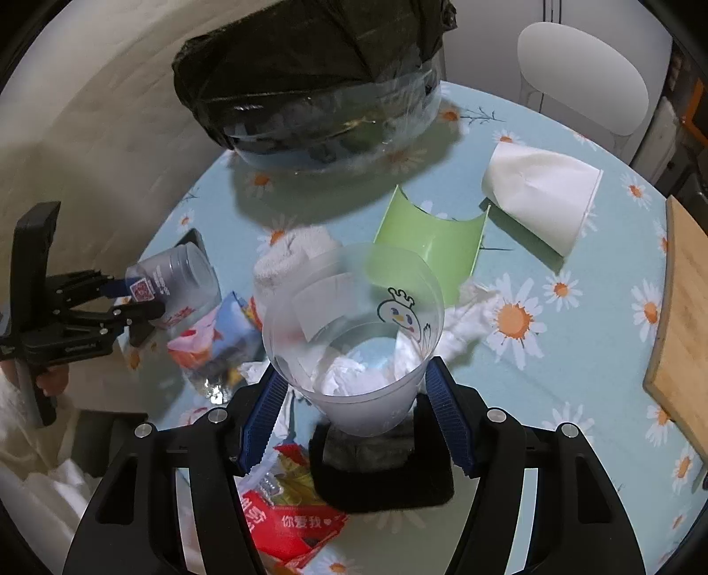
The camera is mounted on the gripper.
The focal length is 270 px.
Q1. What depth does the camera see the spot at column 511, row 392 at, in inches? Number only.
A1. 6.3

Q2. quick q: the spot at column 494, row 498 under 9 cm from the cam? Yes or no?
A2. yes

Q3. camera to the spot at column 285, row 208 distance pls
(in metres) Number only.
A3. 0.269

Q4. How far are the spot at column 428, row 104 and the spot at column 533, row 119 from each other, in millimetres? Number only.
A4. 175

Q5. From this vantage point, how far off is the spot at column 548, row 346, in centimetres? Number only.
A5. 16.1

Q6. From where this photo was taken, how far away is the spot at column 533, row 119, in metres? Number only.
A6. 0.233

